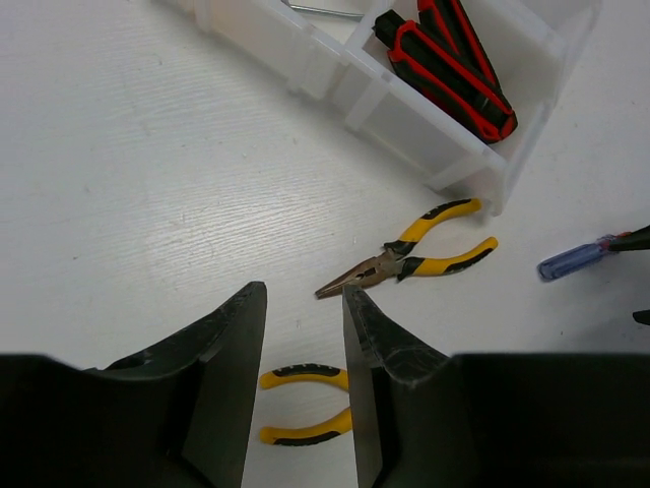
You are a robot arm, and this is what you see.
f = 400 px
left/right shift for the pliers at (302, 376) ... 0.6 cm left
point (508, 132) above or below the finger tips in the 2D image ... above
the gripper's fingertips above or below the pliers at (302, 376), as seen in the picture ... above
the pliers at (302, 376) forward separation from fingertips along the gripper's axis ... 3.3 cm
